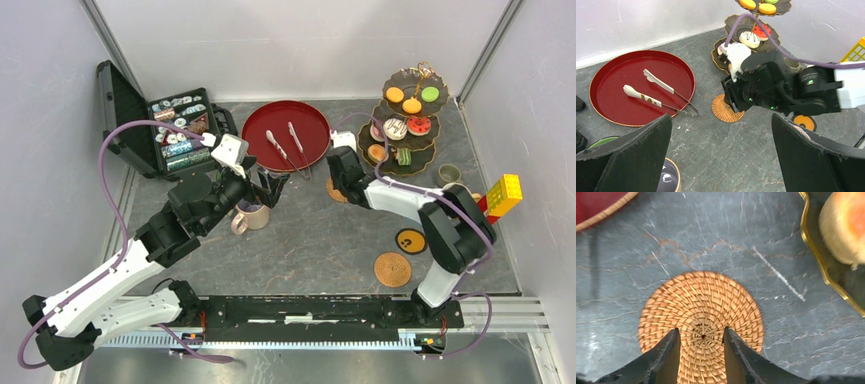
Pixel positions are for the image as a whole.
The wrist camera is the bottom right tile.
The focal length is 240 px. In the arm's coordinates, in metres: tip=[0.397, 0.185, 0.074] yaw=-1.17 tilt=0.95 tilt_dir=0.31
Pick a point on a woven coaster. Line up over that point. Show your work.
Woven coaster: pixel (700, 312)
Spot straight below the gripper: (695, 330)
Offset right in the image ≈ 0.005 m
Offset up in the image ≈ 0.015 m
Image right, in the arm's axes = (cos(yaw), sin(yaw)) = (cos(-1.17), sin(-1.17)) = (0.390, -0.921)
Image up, in the arm's axes = (-sin(yaw), cos(yaw)) = (0.921, 0.390)
Move = offset right × image right + offset up × image up = 0.005 × (0.390, -0.921) + 0.015 × (0.921, 0.390) = (0.016, 0.001) m
New position = tip + move = (0.397, 0.185) + (0.016, 0.001) = (0.413, 0.186) m
Distance to move = √(0.016² + 0.001²) = 0.016 m
Lined up to begin with (within 0.02 m)? 0.016 < 0.02, so yes
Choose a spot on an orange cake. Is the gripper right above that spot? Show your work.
Orange cake: pixel (859, 221)
Spot straight below the gripper: (695, 330)
Offset right in the image ≈ 0.115 m
Offset up in the image ≈ 0.079 m
Image right, in the arm's axes = (cos(yaw), sin(yaw)) = (cos(-1.17), sin(-1.17)) = (0.390, -0.921)
Image up, in the arm's axes = (-sin(yaw), cos(yaw)) = (0.921, 0.390)
Move = offset right × image right + offset up × image up = 0.115 × (0.390, -0.921) + 0.079 × (0.921, 0.390) = (0.118, -0.075) m
New position = tip + move = (0.397, 0.185) + (0.118, -0.075) = (0.515, 0.110) m
Distance to move = √(0.118² + (-0.075)²) = 0.140 m
Lined up (within 0.02 m)? 0.140 ≥ 0.02, so no
